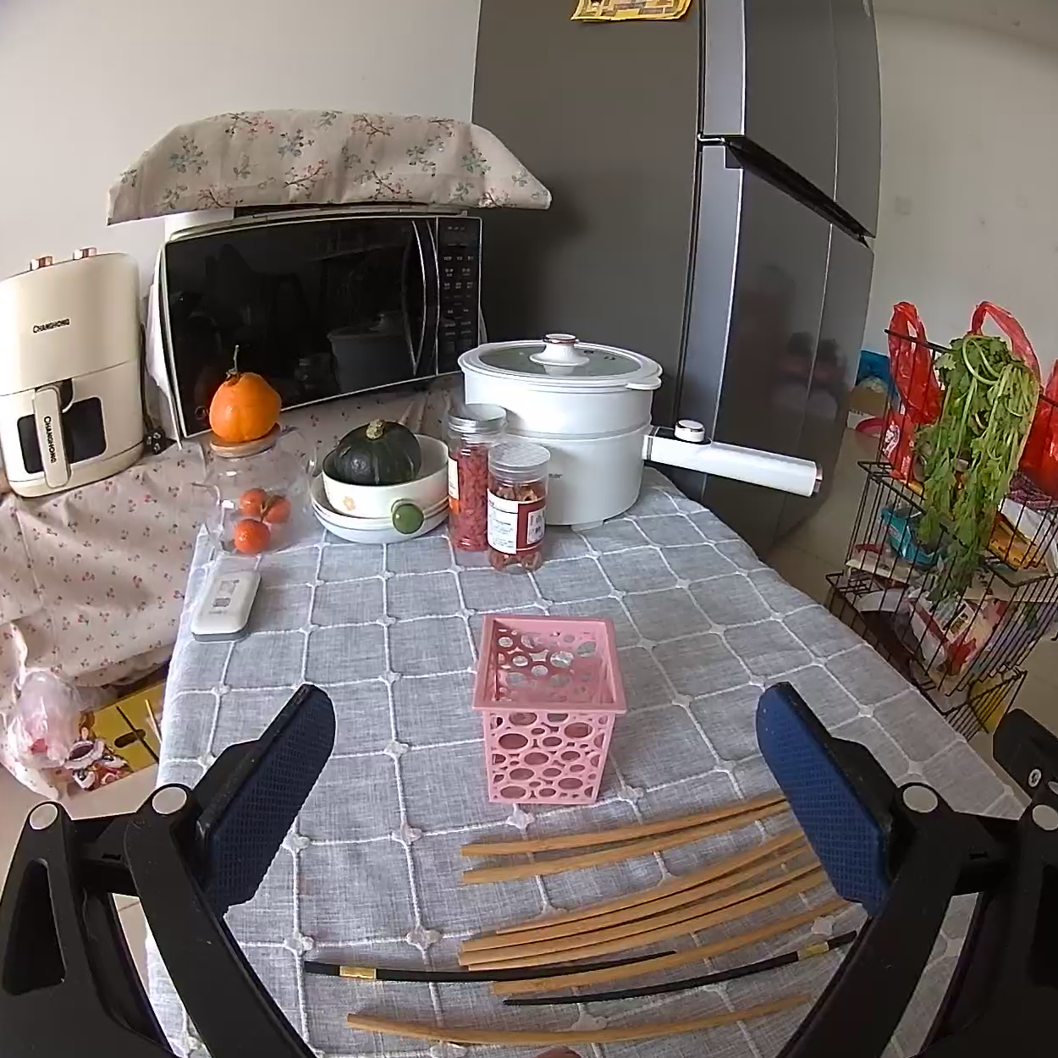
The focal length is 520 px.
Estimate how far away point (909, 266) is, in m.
1.943
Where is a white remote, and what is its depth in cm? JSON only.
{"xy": [226, 602], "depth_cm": 42.3}
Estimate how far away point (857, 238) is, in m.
0.968
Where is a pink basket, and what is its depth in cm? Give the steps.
Location: (564, 740)
Edge pixels: (473, 708), (624, 711)
Size in the image = sqrt((624 - 473)^2 + (711 - 708)^2) = 151 px
True size: about 7.6 cm
Distance from the camera = focal length * true size / size in the image = 520 * 7.6 / 151 = 26.2 cm
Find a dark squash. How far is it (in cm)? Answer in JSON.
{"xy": [381, 453], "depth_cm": 54.3}
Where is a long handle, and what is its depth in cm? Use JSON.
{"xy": [767, 468], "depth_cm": 55.3}
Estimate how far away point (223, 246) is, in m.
0.442
